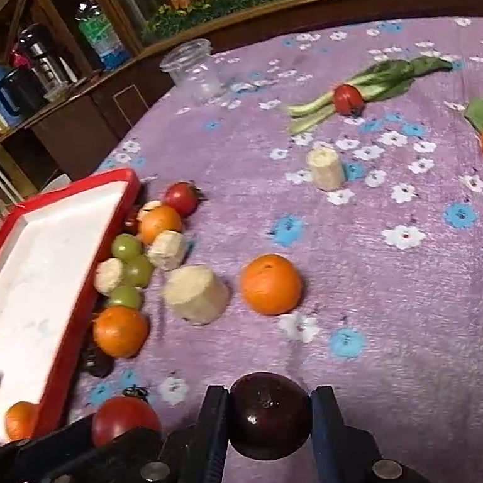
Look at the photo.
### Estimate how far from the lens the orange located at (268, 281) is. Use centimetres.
22.0

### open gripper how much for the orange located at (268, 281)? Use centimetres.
3.4

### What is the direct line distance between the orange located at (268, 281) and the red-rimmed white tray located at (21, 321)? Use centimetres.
26.3

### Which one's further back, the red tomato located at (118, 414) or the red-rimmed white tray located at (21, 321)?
red-rimmed white tray

